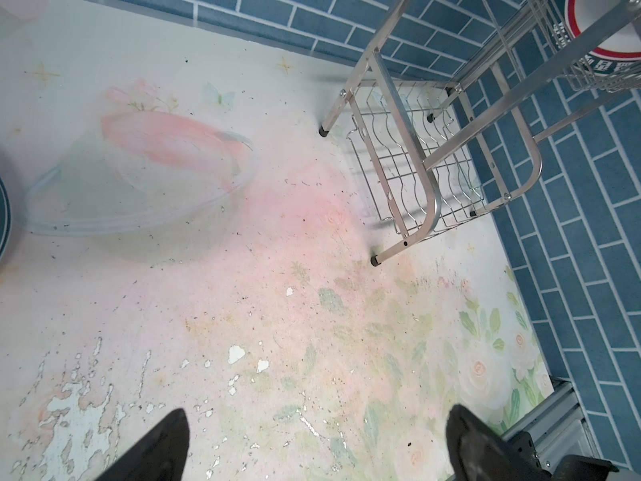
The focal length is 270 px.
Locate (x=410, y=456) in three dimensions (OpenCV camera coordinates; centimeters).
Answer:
(12.7, 28.4, 36.4)

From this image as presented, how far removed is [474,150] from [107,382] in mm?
794

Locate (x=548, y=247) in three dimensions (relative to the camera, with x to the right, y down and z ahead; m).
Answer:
(0.499, 0.017, 0.595)

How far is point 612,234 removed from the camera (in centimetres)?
50.9

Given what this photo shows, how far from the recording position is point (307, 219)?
1.330 feet

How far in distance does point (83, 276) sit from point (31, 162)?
0.12 metres

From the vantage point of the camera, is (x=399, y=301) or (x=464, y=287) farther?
(x=464, y=287)

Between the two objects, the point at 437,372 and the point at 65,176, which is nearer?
the point at 65,176

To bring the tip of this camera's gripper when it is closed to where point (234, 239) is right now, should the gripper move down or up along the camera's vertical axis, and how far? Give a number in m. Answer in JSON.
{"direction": "up", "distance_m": 0.056}

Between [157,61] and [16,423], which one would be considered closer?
[16,423]

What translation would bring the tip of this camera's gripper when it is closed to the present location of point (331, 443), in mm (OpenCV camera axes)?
(14, 182, 231)

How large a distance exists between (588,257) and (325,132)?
566 millimetres

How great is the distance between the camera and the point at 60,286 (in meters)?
0.26

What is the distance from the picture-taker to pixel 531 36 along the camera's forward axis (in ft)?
1.95

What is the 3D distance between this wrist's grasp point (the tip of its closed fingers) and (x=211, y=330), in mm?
249

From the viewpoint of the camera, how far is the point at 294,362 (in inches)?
13.13

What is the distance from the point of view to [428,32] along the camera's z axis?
1.905 ft

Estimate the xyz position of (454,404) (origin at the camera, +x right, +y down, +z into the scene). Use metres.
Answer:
(0.217, 0.250, 0.425)

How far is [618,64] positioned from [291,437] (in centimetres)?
46.7

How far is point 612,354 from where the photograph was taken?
0.52 metres

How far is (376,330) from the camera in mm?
401

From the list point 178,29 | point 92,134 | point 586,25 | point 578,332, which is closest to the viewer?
point 586,25

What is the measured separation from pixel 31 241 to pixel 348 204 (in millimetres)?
381

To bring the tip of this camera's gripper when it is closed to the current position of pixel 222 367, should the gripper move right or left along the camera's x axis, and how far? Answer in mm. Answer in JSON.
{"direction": "left", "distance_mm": 110}

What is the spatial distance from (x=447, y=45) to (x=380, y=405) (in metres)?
0.70

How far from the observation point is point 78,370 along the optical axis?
0.801ft

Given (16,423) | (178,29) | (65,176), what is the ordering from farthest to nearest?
(178,29) > (65,176) > (16,423)
